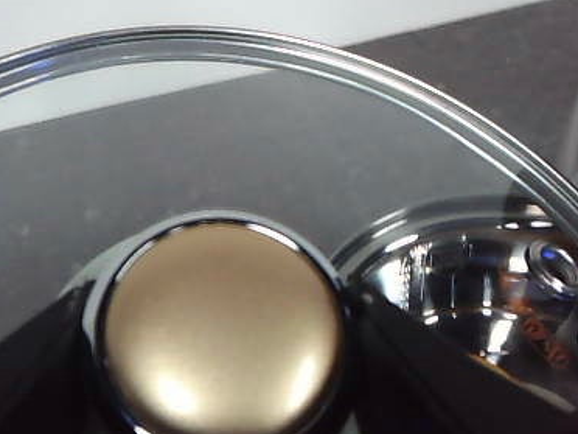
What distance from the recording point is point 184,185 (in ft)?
2.351

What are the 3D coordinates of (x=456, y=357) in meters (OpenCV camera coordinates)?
(0.023, 0.019, 0.104)

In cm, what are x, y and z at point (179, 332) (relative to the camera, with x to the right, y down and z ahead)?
(-1.6, 1.6, 10.0)

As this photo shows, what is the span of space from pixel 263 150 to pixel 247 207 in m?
0.092

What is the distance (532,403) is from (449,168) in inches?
24.81

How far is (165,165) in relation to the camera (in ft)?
2.442

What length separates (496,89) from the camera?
2.607 ft

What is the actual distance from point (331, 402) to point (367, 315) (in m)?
0.019

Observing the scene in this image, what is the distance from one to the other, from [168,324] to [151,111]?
75.7 cm

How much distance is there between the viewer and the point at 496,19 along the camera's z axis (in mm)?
916

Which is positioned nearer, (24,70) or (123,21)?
(24,70)

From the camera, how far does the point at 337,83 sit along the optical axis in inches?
7.33

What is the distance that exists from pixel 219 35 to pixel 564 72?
720mm

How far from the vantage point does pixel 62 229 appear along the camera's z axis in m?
0.681

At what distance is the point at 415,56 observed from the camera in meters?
0.867

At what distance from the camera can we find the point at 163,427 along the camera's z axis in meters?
0.094

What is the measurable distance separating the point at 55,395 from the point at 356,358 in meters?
0.044

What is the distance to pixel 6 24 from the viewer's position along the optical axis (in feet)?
2.448

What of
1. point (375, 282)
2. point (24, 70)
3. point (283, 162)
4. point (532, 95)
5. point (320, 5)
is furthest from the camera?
point (320, 5)

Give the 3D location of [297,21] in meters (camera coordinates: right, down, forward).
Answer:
(0.011, -0.240, 0.852)

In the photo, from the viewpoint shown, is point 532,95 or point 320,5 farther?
point 320,5

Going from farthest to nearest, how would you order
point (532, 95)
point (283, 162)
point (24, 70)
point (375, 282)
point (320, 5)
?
point (320, 5) > point (532, 95) > point (283, 162) > point (375, 282) > point (24, 70)

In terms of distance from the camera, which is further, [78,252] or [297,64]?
[78,252]
